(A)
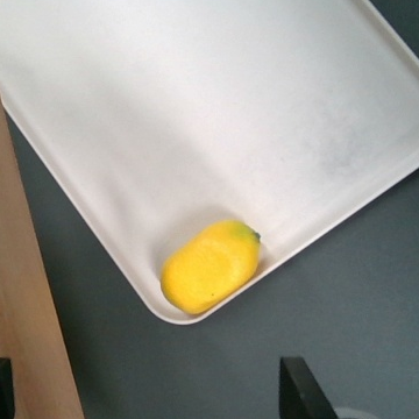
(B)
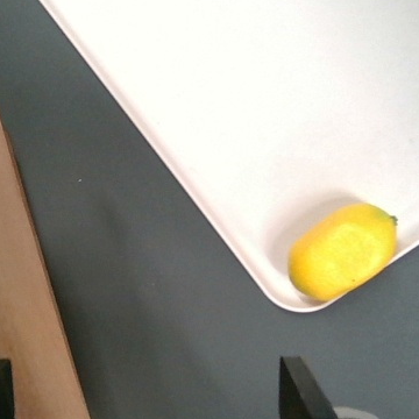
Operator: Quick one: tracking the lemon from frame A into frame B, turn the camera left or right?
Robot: right
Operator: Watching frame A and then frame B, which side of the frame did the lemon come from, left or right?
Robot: left
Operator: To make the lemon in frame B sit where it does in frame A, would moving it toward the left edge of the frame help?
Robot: yes
